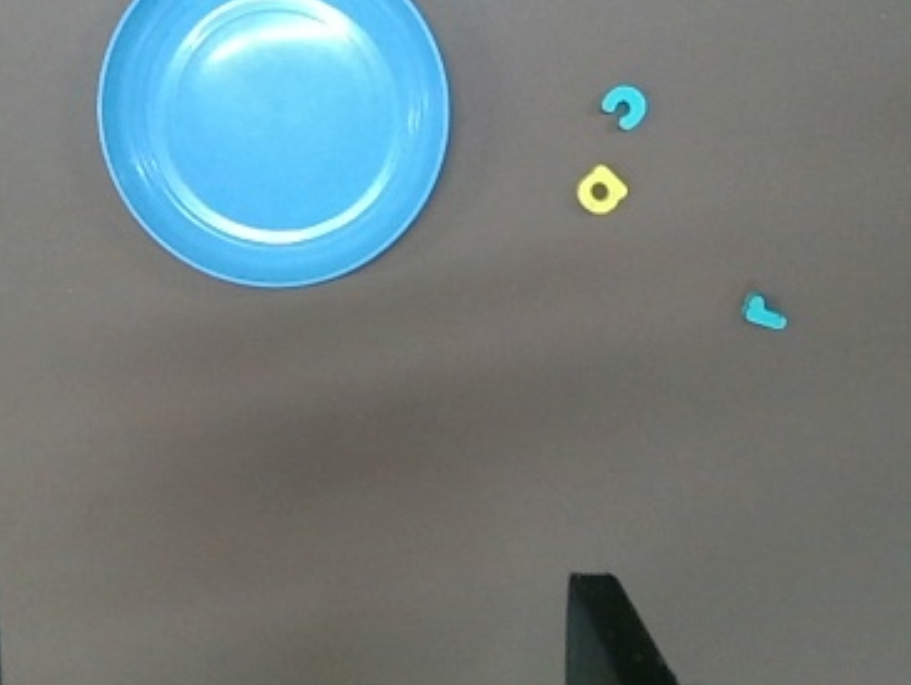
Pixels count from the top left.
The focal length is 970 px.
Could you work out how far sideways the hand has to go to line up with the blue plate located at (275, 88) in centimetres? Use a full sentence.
The side offset from the fingertips to the blue plate located at (275, 88) works out to 3.2 cm left.

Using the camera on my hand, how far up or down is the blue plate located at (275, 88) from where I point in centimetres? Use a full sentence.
The gripper's vertical error to the blue plate located at (275, 88), expressed in its own frame, is 10.9 cm up.

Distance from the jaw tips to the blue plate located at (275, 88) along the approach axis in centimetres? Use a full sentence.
For the fingertips to be even with the blue plate located at (275, 88), the arm must advance 40.5 cm.

